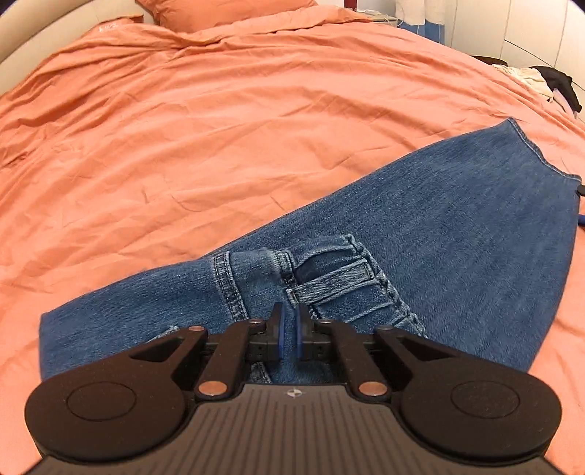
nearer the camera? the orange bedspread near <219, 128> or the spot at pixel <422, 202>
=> The spot at pixel <422, 202>
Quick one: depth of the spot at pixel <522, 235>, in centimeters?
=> 19.2 centimeters
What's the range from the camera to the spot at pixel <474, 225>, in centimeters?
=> 20.2 centimeters
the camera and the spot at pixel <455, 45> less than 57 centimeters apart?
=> No
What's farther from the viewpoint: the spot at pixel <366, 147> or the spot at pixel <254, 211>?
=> The spot at pixel <366, 147>
